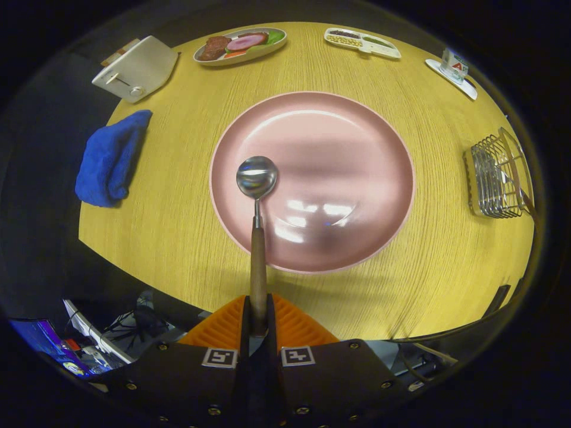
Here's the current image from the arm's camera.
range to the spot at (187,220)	0.220 metres.
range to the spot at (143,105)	0.276 metres.
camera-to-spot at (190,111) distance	0.244 metres.
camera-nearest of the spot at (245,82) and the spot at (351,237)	The spot at (351,237).
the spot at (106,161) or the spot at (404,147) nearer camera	The spot at (404,147).
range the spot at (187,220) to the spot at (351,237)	0.189 metres.
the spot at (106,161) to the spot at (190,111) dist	0.162 metres.
